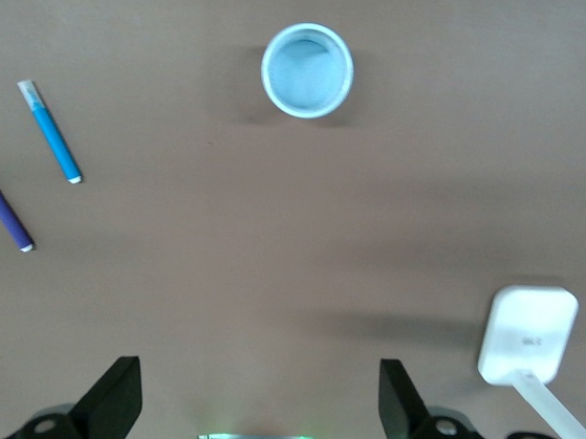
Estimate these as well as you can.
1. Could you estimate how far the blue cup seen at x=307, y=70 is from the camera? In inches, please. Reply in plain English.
Looks like 19.4 inches.
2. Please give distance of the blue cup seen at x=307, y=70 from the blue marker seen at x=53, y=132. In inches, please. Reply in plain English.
Around 12.9 inches, point to point.
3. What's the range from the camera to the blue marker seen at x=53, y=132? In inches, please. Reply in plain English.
I'd say 20.0 inches.
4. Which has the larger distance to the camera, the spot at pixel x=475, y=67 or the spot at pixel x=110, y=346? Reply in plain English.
I'd go with the spot at pixel x=110, y=346.
